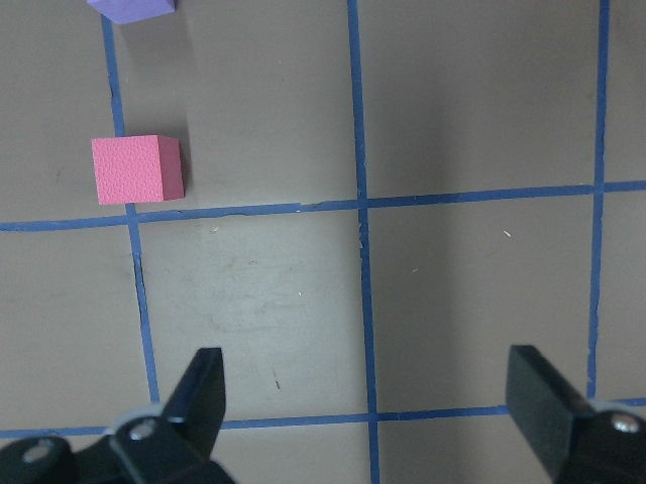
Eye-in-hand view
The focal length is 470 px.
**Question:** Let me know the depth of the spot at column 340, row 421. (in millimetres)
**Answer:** The camera is 525 millimetres from the spot at column 340, row 421.

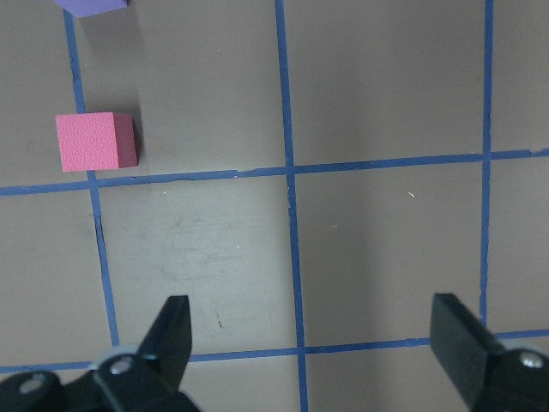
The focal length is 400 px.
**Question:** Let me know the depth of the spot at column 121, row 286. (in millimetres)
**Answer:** The camera is 509 millimetres from the spot at column 121, row 286.

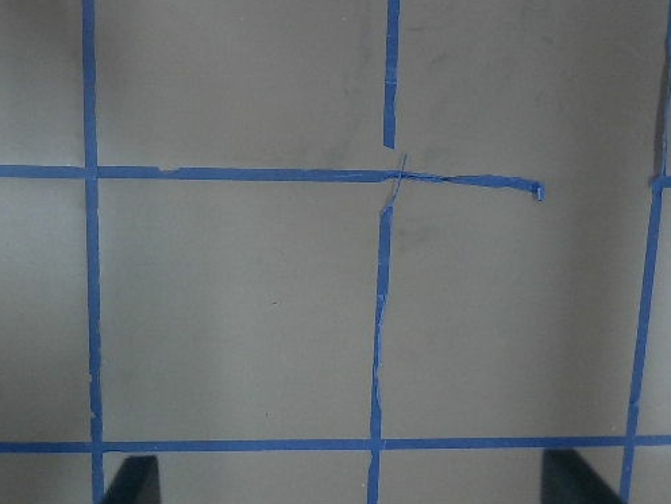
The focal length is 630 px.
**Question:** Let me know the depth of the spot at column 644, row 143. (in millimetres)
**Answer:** The camera is 550 millimetres from the spot at column 644, row 143.

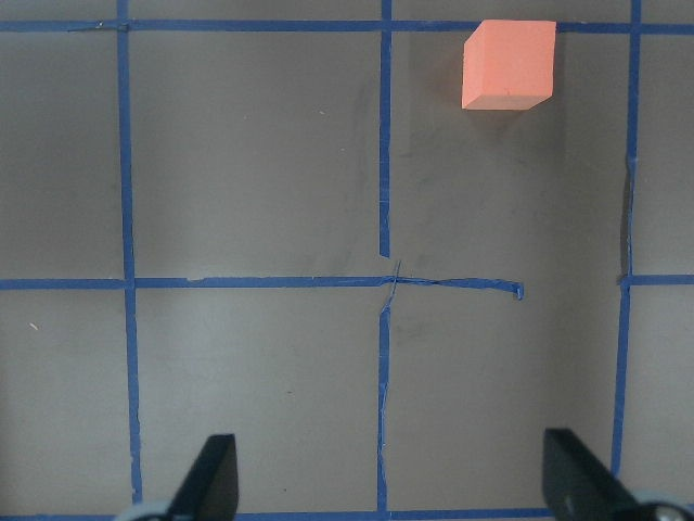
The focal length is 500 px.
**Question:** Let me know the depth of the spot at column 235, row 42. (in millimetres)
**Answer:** The camera is 463 millimetres from the spot at column 235, row 42.

